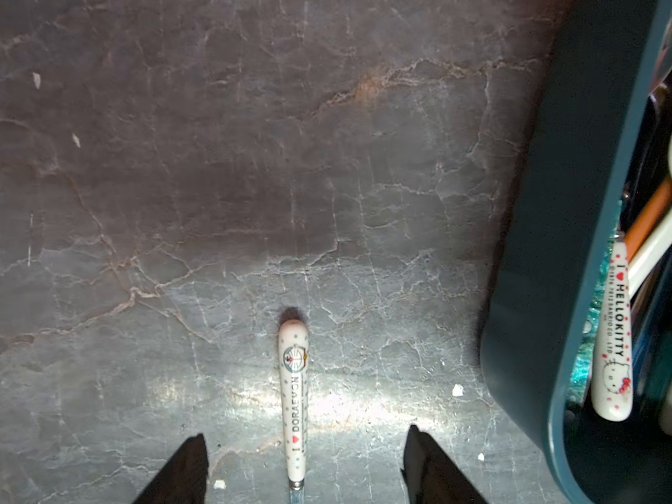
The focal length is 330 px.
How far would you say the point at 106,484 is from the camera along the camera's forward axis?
0.536ft

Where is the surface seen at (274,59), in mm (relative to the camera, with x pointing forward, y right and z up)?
(159, -30, 86)

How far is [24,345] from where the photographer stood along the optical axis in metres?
0.15

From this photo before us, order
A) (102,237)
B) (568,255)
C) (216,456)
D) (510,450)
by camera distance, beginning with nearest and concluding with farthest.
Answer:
(568,255) < (102,237) < (216,456) < (510,450)

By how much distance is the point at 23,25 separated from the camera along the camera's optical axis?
13.9cm

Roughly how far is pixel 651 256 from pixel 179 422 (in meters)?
0.25

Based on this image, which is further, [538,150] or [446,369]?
[446,369]

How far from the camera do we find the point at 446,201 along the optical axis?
180 mm

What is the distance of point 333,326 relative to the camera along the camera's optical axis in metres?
0.18

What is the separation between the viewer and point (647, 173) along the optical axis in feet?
0.58

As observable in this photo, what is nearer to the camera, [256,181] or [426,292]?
[256,181]

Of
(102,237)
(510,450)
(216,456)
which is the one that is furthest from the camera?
(510,450)

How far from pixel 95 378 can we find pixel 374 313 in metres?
0.15

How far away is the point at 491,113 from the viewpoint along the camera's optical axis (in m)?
0.18

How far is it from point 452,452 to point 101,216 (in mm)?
226

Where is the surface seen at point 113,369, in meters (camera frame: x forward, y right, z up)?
(0.159, -0.115, -0.057)

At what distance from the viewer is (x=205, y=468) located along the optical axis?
90 mm

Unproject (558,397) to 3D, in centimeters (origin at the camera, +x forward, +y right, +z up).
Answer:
(12.4, 7.9, -4.9)

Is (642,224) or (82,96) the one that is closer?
(82,96)

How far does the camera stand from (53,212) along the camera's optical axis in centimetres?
14.7

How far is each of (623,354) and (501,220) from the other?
0.08 meters

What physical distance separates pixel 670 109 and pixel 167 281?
0.25 metres

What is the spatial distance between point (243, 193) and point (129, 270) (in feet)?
0.22
